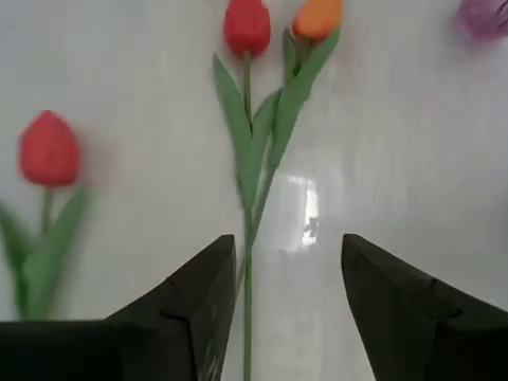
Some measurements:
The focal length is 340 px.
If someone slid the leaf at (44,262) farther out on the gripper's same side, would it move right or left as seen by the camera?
left
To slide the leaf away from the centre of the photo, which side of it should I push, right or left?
right
